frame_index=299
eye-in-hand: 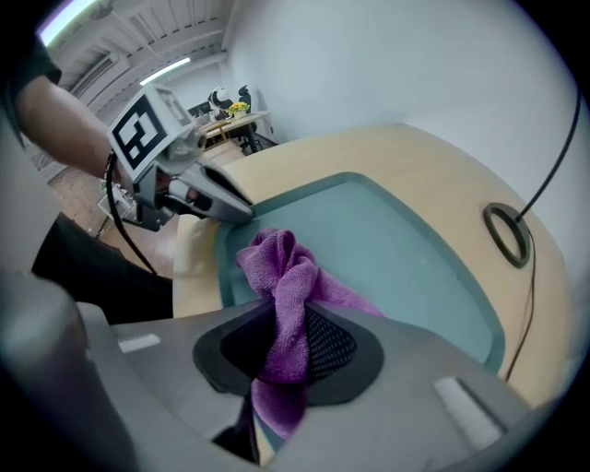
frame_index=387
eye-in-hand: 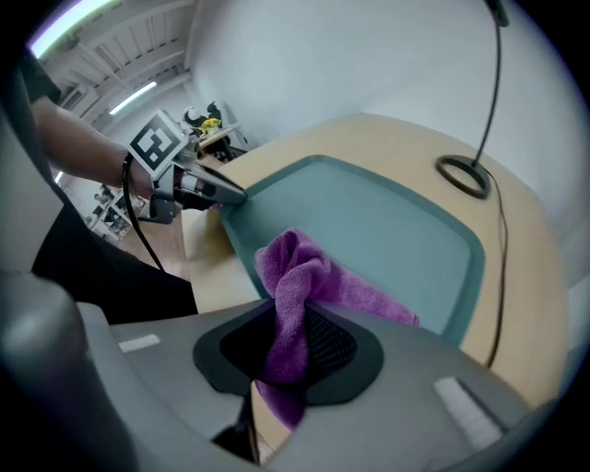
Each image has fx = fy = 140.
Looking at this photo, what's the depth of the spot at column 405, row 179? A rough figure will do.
About 19 centimetres
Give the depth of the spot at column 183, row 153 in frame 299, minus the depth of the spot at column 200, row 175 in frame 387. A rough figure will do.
-5 centimetres
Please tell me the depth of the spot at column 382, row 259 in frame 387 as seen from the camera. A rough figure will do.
About 13 centimetres
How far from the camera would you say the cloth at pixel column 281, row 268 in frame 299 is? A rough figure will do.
About 11 centimetres
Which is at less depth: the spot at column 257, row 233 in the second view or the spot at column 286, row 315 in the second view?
The spot at column 286, row 315 in the second view
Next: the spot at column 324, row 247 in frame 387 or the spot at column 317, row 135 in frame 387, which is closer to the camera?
The spot at column 324, row 247 in frame 387
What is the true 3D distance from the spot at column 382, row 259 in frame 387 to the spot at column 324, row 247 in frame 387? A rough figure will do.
About 7 centimetres
